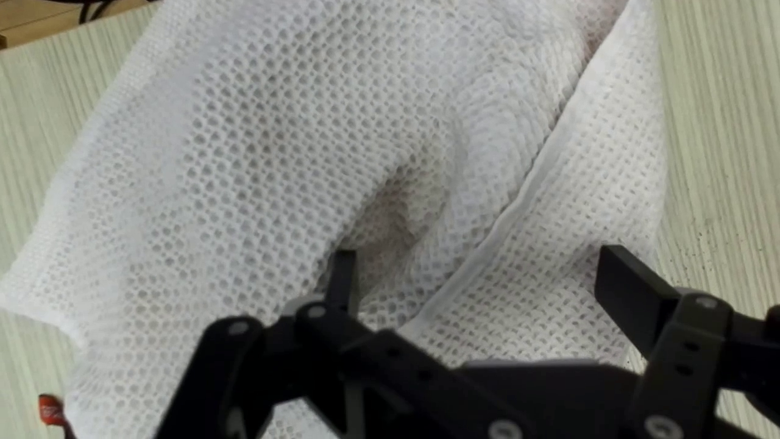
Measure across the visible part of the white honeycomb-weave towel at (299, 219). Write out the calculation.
True span: about 26.5 cm
Edges: (39, 219), (659, 219)
Span in the image = 659 - 39 = 620 px
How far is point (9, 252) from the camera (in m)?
0.225
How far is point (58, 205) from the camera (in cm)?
20.2
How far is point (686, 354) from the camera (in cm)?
8.9
